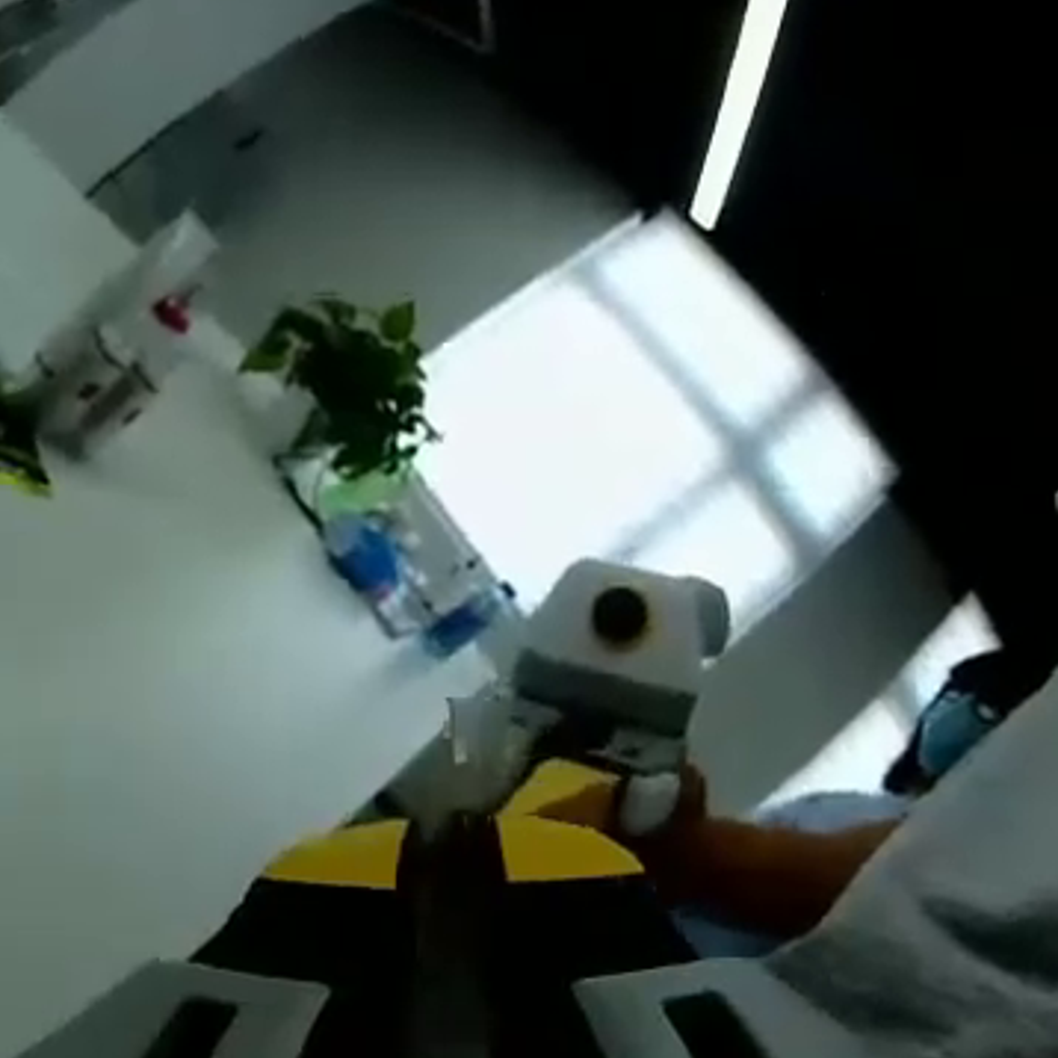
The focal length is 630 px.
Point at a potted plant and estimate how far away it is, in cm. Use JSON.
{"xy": [356, 362], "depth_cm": 112.2}
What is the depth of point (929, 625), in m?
2.232
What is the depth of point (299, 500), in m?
1.046
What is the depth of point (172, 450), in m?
0.636
